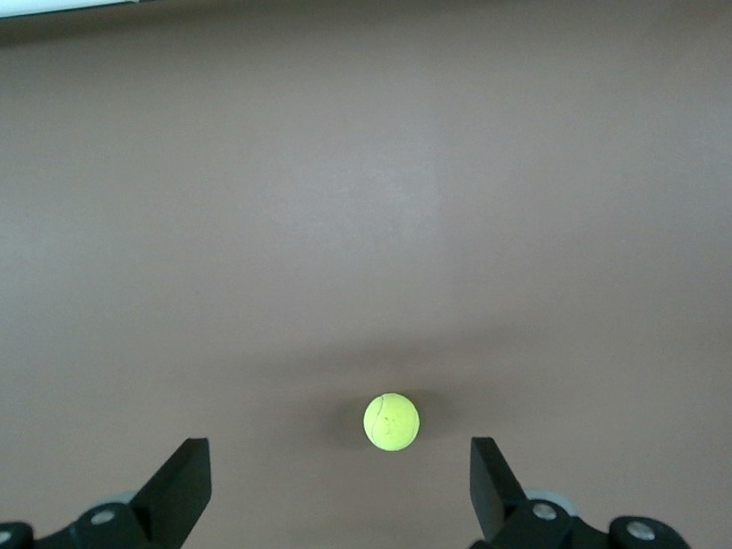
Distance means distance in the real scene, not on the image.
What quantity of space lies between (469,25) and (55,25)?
51.1cm

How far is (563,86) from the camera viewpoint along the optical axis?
53.2 cm

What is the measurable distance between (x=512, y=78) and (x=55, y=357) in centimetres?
67.5

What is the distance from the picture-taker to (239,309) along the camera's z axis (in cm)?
55.8

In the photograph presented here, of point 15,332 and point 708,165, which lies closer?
point 708,165

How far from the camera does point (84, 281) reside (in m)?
0.562

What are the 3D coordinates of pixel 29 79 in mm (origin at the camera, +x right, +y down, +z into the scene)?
(-426, -250, 551)

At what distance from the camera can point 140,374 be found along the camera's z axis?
1.856 feet

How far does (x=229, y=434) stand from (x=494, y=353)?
352 millimetres

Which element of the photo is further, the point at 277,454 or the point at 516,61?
the point at 277,454

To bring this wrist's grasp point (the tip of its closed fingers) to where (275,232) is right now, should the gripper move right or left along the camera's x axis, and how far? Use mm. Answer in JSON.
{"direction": "left", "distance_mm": 107}

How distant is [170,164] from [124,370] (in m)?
0.270

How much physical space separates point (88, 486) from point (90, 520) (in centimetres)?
60.2

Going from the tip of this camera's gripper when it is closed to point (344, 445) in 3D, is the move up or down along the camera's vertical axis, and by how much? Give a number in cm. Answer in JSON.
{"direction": "down", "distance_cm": 14.9}

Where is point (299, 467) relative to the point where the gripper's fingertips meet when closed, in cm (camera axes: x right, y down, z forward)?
(-8.0, 17.8, 40.2)

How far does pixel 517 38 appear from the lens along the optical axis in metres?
0.531

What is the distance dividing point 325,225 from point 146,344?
0.902 ft

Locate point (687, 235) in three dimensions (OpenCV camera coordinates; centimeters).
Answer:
(38.9, -5.4, 53.7)

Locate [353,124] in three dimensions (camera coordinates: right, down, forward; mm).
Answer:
(-19, -190, 542)

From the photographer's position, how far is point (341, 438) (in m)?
0.563

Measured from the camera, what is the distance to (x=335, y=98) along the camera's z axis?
54.1 cm

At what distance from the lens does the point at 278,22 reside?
538 millimetres

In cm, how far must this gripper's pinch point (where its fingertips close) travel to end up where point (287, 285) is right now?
40.5

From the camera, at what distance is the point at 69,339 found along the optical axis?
566 millimetres
